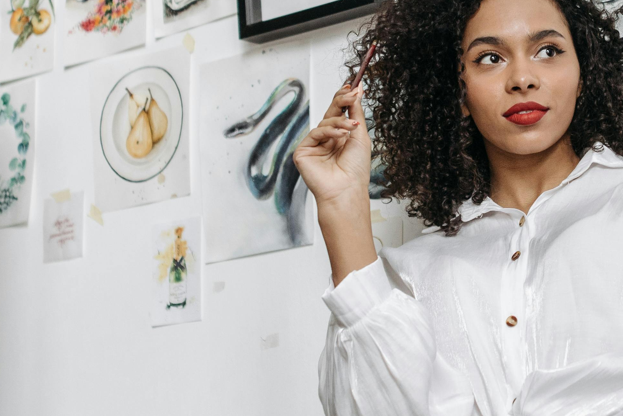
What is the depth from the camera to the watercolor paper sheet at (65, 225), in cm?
227.0
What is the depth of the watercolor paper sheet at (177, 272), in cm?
210.4
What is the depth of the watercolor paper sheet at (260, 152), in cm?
203.5
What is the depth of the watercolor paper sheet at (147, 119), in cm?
218.4
